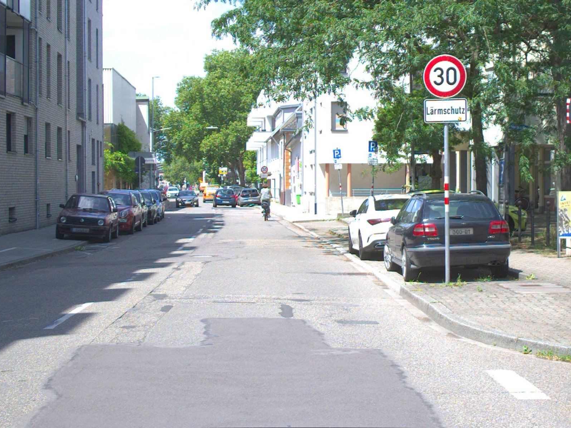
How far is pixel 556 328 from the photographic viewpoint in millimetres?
12856

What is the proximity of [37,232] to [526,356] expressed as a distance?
2877 cm

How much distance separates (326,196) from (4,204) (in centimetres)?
3134

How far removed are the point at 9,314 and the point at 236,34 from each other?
20.0m

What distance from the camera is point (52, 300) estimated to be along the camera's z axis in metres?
17.0

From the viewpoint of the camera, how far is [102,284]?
19.8 meters

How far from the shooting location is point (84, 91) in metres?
52.0

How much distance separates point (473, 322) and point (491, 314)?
0.82 meters

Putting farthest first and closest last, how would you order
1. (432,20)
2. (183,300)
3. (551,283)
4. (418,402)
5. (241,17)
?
(241,17), (432,20), (551,283), (183,300), (418,402)

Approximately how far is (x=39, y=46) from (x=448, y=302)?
28.2m

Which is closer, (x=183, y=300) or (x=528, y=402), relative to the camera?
(x=528, y=402)

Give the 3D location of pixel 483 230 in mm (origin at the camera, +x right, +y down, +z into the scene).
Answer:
(3115, 256, 19257)

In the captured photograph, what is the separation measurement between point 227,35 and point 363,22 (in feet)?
35.9

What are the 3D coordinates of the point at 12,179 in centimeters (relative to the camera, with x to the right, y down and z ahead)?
(-820, -102, 3684)

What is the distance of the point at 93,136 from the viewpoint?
186 feet

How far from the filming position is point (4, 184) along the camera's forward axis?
117 feet

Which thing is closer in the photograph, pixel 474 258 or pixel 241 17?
pixel 474 258

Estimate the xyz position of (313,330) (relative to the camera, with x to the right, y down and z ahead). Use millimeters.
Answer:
(295, 1234, 13029)

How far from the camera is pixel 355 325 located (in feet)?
45.1

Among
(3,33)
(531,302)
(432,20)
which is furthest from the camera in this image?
(3,33)

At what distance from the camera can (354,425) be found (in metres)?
7.97

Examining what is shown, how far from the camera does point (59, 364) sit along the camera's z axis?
35.0ft

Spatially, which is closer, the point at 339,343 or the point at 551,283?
the point at 339,343
